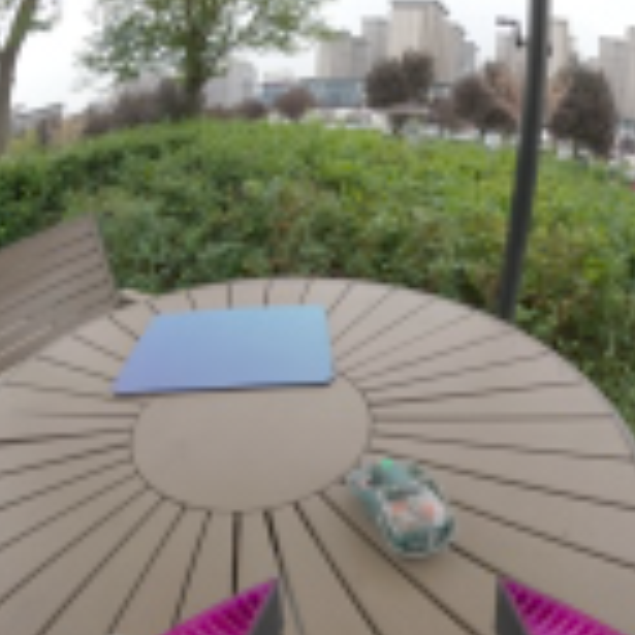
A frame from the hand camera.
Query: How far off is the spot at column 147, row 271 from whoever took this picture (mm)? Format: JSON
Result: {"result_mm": 2487}
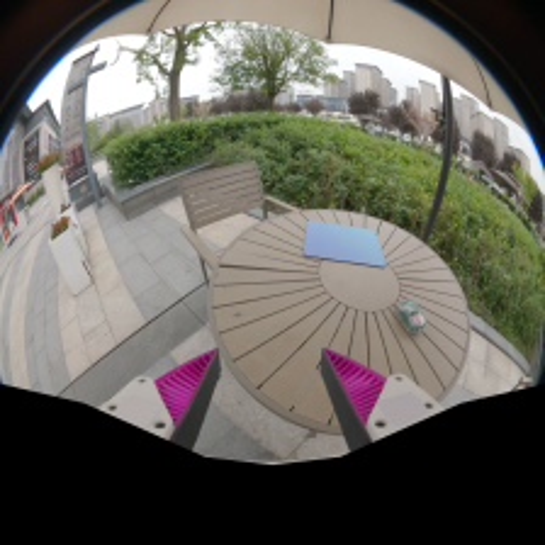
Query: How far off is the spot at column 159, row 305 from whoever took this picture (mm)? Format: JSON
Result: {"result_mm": 1424}
